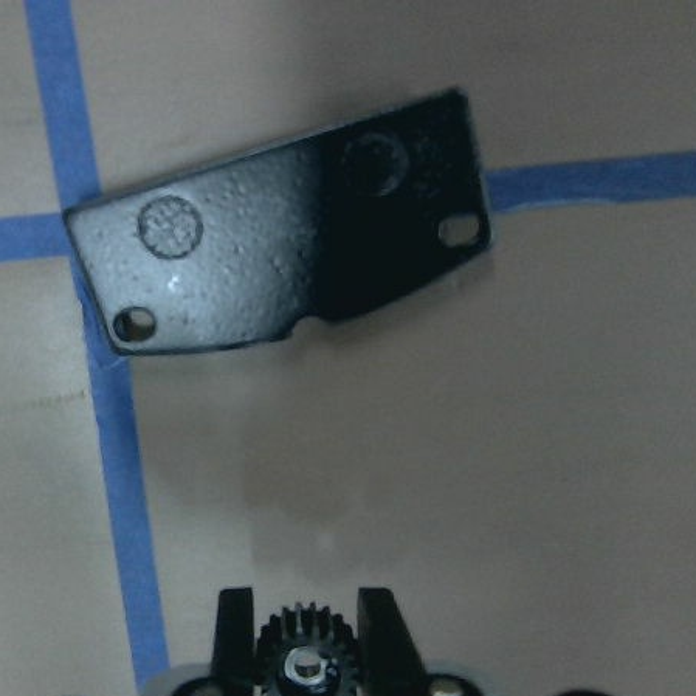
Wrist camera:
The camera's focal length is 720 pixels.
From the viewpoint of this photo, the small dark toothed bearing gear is 6.0in away.
